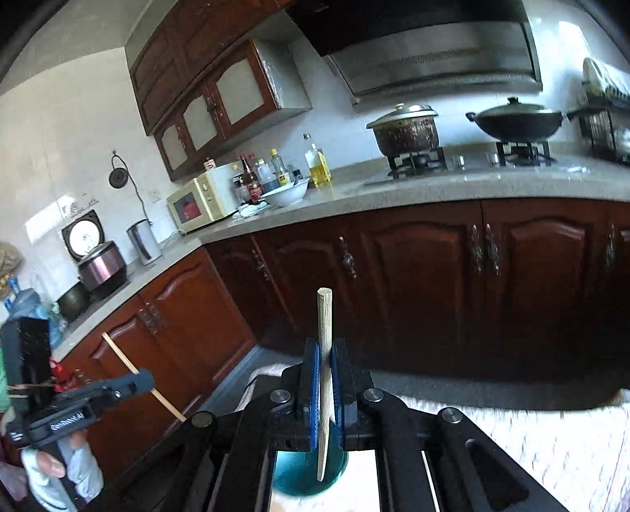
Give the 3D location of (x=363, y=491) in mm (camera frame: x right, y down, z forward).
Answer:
(72, 342, 244)

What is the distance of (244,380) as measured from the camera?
1.26 metres

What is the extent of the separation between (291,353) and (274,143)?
1.22 metres

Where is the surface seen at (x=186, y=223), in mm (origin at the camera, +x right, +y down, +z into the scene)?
(-842, -229, 1500)

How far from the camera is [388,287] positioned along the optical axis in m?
0.81

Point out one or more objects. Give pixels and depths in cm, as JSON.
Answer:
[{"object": "teal cup", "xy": [309, 474], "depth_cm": 23.3}]

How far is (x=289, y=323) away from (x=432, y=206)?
0.85 metres

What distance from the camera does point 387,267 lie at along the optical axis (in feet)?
2.56

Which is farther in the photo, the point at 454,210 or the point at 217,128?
the point at 217,128

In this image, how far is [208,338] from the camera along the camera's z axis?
1193 mm

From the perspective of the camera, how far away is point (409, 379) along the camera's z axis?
0.94 meters

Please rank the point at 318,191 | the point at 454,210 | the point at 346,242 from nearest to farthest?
the point at 454,210, the point at 346,242, the point at 318,191

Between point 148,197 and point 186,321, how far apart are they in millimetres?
959

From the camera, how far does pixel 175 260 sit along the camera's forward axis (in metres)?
1.06

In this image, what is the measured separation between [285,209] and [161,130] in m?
1.32

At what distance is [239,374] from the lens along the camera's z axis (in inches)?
51.42

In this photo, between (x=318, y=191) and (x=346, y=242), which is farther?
(x=318, y=191)

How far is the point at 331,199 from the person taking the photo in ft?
2.48
